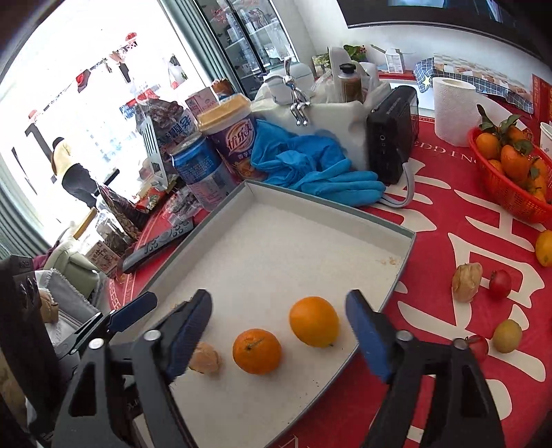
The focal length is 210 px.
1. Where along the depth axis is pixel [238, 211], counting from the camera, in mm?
Its depth is about 264mm.
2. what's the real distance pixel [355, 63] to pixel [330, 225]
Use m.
It comes to 0.205m.
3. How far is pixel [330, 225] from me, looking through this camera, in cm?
The camera is 20.4cm from pixel [330, 225].
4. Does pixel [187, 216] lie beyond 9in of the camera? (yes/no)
yes
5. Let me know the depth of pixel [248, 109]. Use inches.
Its depth is about 9.6in.
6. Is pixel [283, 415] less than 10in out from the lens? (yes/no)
yes
